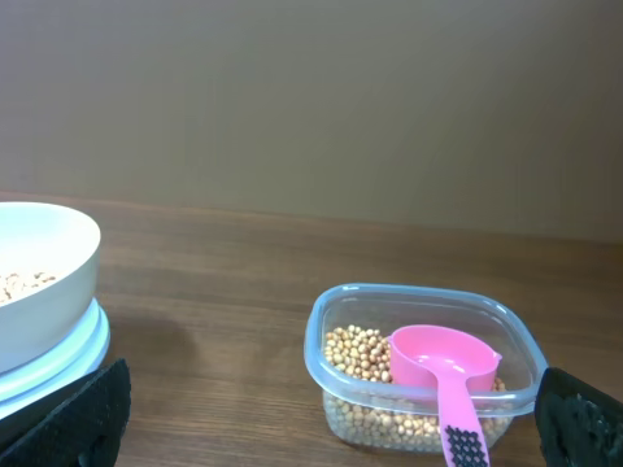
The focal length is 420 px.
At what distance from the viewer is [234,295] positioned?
0.44 metres

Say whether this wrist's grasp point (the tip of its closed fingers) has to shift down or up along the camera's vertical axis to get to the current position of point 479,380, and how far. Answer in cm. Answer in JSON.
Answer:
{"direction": "down", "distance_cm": 5.7}

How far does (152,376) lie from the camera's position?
33.8 centimetres

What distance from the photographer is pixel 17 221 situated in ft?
1.19

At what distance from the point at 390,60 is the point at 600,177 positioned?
35.5 centimetres

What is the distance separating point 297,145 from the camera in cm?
59.7

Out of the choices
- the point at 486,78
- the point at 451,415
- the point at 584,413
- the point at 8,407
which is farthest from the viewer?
the point at 486,78

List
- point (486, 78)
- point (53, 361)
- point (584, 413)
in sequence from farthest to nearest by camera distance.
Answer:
point (486, 78)
point (53, 361)
point (584, 413)

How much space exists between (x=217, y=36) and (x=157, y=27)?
0.07m

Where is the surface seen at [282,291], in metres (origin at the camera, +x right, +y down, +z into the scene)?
(-0.031, 0.062, 0.457)

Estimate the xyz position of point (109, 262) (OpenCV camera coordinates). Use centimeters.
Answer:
(-22.7, 3.3, 48.7)

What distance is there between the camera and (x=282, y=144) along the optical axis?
0.60 m

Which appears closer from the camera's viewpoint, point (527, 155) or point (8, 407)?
point (8, 407)

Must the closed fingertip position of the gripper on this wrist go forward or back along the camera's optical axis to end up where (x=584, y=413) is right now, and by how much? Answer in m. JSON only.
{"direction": "back", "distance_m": 0.020}

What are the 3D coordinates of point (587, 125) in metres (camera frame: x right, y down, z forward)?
(0.384, -0.151, 0.561)

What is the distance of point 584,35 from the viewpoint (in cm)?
51.5

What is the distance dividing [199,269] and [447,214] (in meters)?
0.37

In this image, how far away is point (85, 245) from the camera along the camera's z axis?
33.8 cm

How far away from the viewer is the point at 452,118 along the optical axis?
0.57m

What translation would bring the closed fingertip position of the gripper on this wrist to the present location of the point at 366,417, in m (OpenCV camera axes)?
(0.030, 0.081, 0.169)

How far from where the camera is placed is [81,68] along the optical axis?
0.57 m

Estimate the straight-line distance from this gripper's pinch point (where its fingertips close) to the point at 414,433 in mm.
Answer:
207

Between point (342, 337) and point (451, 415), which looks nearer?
point (451, 415)

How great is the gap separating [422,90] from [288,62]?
180 mm

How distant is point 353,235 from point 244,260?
16.5cm

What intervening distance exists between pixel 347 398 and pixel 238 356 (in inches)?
5.69

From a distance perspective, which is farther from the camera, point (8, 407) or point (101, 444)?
point (8, 407)
